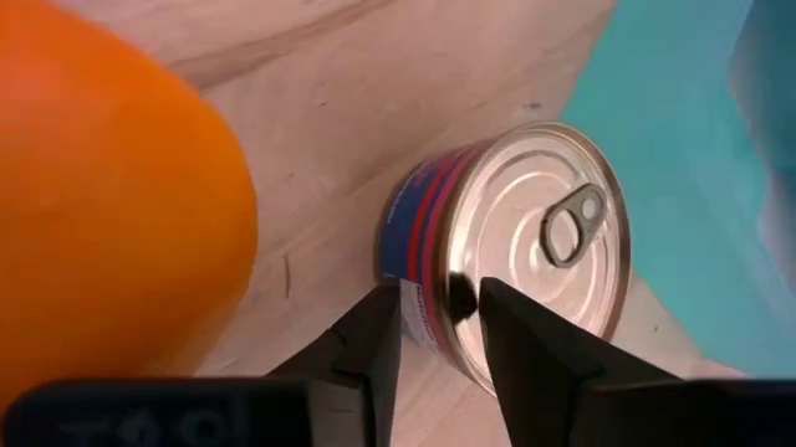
Input: Suppose the image is cut in two down the middle and only the right piece is saved. Is the orange at <112, 186> in the saved piece?
a. no
b. yes
Output: a
Input: Would a block dropped immediately to the image-right of the pull-tab lid at <522, 253> crowd the space between the pull-tab lid at <522, 253> and the orange at <112, 186>?
a. no
b. yes
Output: a
Input: If the pull-tab lid at <522, 253> were shoved to the left across the picture, would it head toward the edge or the middle?
a. the middle
b. the edge
Output: a
